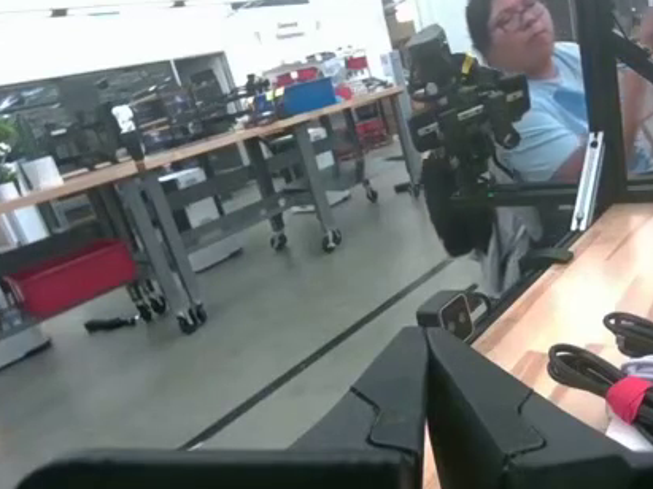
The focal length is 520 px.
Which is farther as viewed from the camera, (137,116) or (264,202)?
(264,202)

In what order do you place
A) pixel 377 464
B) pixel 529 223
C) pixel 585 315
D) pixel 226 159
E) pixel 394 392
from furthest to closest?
pixel 226 159 → pixel 529 223 → pixel 585 315 → pixel 394 392 → pixel 377 464

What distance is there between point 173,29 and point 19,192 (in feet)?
7.565

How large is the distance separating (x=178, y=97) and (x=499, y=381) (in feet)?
11.786

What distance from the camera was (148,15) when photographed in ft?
13.212

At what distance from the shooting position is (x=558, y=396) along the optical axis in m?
0.371

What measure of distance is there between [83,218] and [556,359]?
9.891ft

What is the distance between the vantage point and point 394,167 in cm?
495.5

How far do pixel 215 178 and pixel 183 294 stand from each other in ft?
2.711

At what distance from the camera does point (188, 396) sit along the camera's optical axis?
2.204 metres

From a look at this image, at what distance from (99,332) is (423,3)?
3400 mm

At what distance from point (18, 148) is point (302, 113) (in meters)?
1.565

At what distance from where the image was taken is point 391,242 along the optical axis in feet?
11.106

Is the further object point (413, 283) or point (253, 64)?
point (253, 64)

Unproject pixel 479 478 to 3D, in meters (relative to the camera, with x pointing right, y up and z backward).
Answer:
(0.020, -0.031, -0.066)

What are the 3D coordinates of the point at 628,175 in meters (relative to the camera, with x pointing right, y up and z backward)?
(0.440, 0.101, -0.716)

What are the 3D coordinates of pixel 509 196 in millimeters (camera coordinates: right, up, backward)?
(306, 81, -841)

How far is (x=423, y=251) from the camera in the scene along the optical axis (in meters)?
3.028

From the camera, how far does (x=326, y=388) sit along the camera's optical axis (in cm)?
196.2

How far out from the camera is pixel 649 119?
69.9 centimetres

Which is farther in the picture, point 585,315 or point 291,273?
point 291,273

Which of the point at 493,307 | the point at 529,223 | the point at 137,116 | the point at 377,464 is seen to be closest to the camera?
the point at 377,464

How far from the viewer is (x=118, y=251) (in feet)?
8.453
